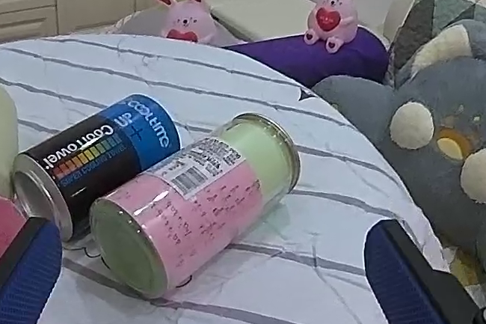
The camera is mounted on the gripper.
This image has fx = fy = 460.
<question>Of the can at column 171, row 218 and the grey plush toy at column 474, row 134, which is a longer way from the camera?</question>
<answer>the grey plush toy</answer>
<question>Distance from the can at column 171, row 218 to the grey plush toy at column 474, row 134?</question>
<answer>about 67 cm</answer>
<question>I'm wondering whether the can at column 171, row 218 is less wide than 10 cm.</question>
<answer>yep</answer>
